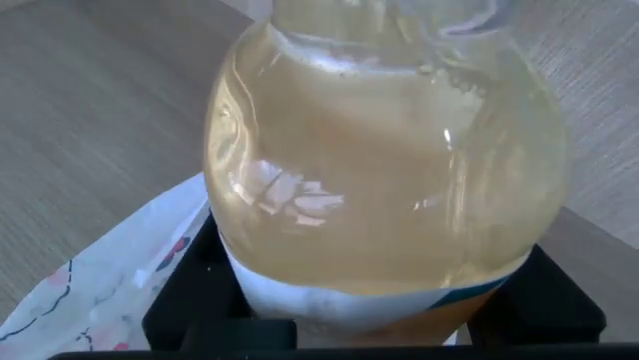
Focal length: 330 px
Operator: Of the spot at (25, 137) and the spot at (62, 244), which lies nearer to the camera?
Robot: spot at (62, 244)
Operator: what depth is the spot at (35, 259) at
Report lengths in cm.
Robot: 23.5
Operator: Say the depth of the spot at (70, 187). Report lengths in cm.
Robot: 26.9
